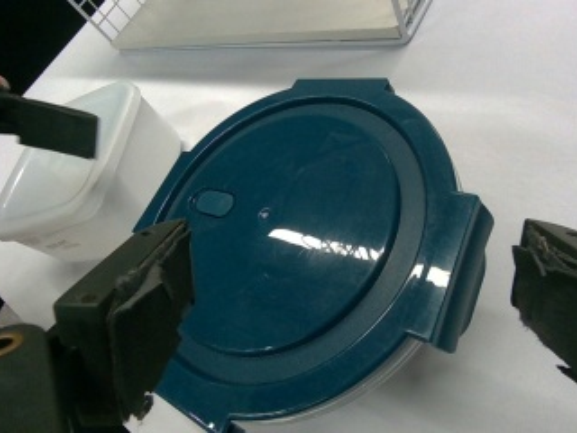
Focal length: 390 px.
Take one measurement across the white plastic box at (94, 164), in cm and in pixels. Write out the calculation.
Physical size ~ 12.9 cm
Opposite edges: (42, 250), (138, 93)
Size in pixels = sqrt((138 - 42)**2 + (250 - 93)**2) = 184 px
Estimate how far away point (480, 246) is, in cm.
12.9
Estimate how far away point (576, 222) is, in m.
0.176
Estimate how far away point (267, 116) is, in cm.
19.6
